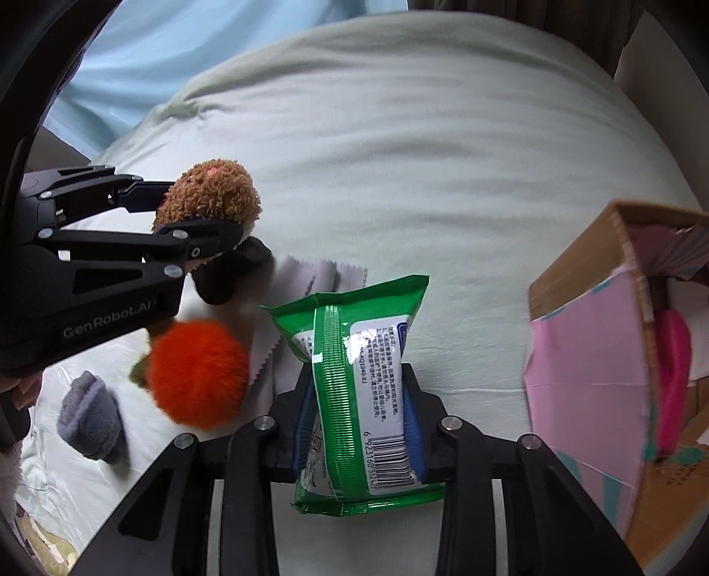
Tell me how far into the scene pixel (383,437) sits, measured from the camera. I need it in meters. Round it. 0.09 m.
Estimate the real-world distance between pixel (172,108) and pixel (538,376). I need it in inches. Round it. 24 in.
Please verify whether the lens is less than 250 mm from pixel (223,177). Yes.
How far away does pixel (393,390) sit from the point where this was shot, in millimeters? 94 mm.
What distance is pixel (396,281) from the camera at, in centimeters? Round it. 11 cm.
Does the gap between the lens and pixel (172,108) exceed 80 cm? No.
